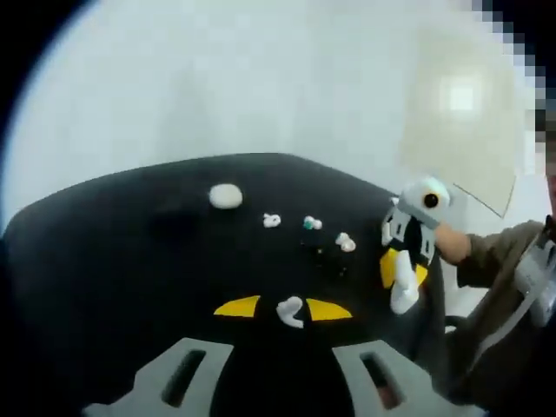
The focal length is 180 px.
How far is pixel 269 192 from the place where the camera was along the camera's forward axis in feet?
1.180

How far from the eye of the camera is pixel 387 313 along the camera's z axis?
0.143m

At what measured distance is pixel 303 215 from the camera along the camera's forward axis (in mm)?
298

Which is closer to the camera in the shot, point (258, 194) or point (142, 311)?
point (142, 311)

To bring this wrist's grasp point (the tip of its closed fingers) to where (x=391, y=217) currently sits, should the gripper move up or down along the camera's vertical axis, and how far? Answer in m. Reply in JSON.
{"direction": "up", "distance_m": 0.046}

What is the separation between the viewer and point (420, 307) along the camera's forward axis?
149 mm

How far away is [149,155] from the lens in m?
0.383

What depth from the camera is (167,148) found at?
0.419 metres

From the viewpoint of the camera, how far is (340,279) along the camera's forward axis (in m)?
0.182

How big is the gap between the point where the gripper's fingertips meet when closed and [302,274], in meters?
0.061

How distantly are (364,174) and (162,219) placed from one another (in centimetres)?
71.9

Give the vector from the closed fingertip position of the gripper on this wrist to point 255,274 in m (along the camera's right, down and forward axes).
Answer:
(-0.024, 0.007, 0.044)

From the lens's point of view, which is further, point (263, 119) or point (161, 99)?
point (263, 119)

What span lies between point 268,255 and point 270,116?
2.115ft

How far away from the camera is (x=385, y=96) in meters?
0.529

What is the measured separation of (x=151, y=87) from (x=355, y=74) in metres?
0.736

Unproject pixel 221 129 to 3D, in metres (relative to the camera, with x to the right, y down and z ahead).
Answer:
(-0.206, -0.281, 0.532)

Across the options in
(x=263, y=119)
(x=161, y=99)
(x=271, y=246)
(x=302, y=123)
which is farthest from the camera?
(x=302, y=123)

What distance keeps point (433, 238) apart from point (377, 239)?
0.098 m

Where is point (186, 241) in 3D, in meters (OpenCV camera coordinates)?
(-0.110, 0.031, 0.184)

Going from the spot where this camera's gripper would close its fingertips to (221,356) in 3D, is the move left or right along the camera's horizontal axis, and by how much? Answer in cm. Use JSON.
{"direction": "left", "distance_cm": 1.9}

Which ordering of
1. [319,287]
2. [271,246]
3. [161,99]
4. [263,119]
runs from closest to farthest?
[319,287], [271,246], [161,99], [263,119]

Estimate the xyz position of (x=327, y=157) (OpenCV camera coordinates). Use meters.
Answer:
(0.195, -0.251, 0.769)

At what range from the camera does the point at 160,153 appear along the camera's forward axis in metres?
0.408

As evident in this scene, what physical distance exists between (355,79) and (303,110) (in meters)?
0.288

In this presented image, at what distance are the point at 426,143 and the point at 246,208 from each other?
0.690 m

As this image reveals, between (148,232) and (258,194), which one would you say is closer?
(148,232)
